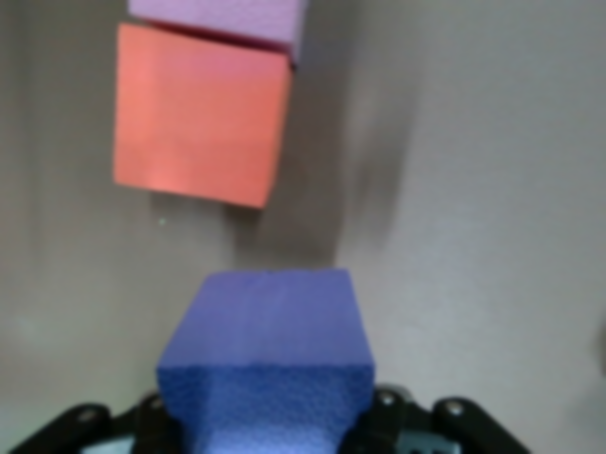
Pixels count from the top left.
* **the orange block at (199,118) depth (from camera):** 14.4 cm
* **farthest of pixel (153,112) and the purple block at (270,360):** pixel (153,112)
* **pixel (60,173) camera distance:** 22.8 cm
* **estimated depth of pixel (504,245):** 19.6 cm
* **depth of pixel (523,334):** 20.7 cm
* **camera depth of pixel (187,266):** 23.2 cm
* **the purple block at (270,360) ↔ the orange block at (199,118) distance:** 9.6 cm
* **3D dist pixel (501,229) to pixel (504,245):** 0.9 cm
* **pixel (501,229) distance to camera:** 19.4 cm
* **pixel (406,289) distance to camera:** 21.2 cm
